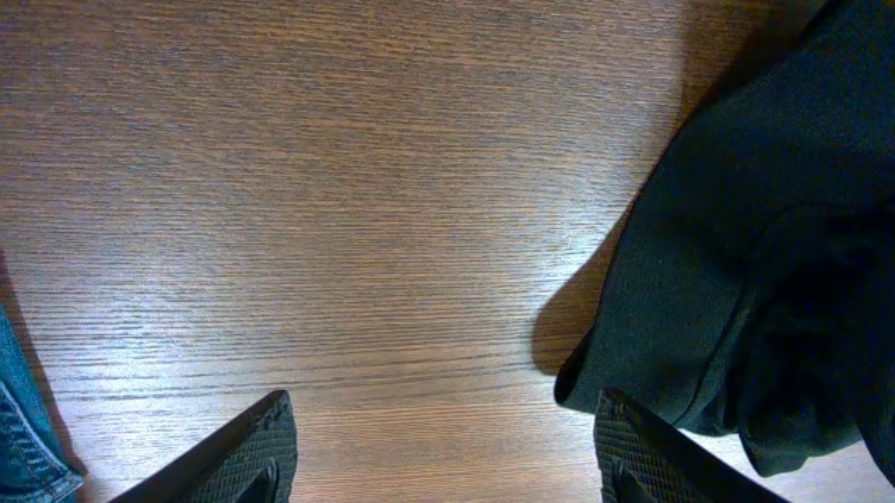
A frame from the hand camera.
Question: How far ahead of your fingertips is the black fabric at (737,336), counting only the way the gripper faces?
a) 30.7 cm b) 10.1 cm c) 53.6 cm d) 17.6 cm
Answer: b

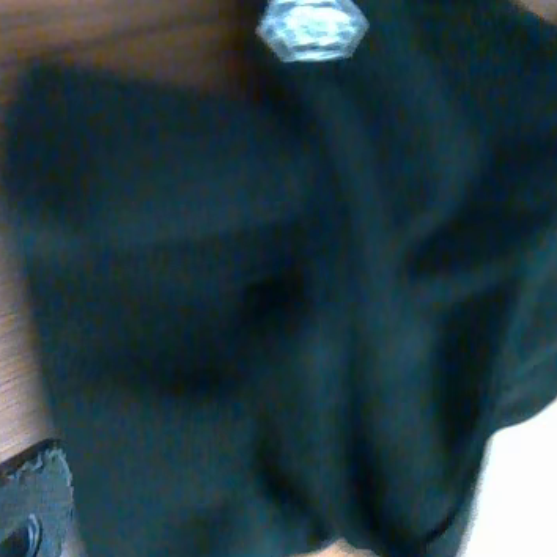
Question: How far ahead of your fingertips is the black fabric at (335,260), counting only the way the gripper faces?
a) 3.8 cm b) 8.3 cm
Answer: b

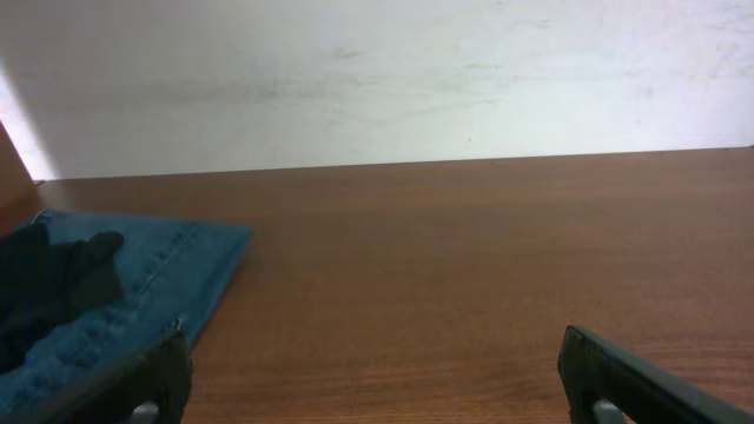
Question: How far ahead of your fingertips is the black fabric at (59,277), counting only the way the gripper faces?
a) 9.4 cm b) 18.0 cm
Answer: b

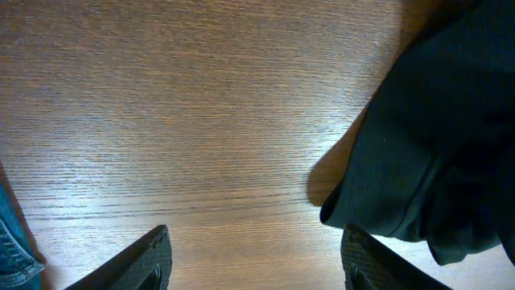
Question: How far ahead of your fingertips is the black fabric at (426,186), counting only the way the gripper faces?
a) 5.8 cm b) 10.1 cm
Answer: b

